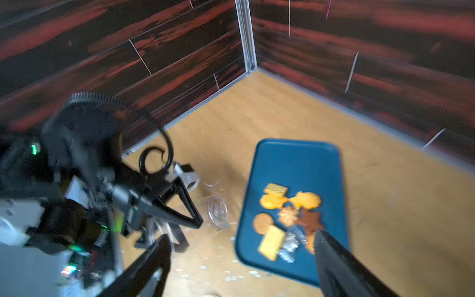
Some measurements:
To line up with the blue tray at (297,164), the gripper must shift right.
